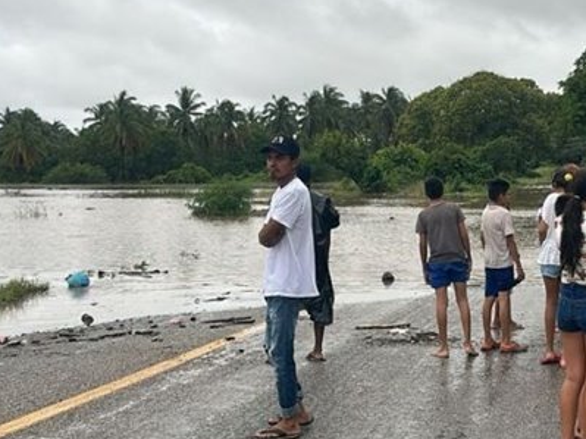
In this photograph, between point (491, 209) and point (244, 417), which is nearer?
point (244, 417)

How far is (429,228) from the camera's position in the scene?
9.71m

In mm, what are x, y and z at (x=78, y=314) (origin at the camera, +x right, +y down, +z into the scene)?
(-3451, 1529, 17106)

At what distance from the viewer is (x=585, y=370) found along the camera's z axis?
19.3ft

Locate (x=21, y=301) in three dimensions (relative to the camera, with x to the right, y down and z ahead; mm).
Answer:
(-4900, 1458, 19272)

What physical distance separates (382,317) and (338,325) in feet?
2.92

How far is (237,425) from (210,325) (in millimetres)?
5799

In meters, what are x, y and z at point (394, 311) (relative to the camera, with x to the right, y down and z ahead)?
(1.40, 1.27, 13.53)

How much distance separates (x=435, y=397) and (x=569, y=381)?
6.28 feet

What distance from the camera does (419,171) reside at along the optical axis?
76106 millimetres

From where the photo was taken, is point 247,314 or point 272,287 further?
point 247,314

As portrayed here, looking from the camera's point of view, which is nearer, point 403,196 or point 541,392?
point 541,392

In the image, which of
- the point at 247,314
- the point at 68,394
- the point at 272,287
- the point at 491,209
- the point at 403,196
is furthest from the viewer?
the point at 403,196

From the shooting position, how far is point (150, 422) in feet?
23.6

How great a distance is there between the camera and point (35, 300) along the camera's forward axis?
63.9 feet

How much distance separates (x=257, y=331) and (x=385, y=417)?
15.2 feet

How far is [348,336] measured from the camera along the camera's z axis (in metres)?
11.2

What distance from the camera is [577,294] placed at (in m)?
5.84

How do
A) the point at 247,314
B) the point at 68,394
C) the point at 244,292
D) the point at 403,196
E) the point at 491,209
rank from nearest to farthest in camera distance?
the point at 68,394 < the point at 491,209 < the point at 247,314 < the point at 244,292 < the point at 403,196

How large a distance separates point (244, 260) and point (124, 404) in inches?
715

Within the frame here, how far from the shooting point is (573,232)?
589cm

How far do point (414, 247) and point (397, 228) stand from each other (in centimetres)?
866

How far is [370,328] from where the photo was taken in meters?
11.8
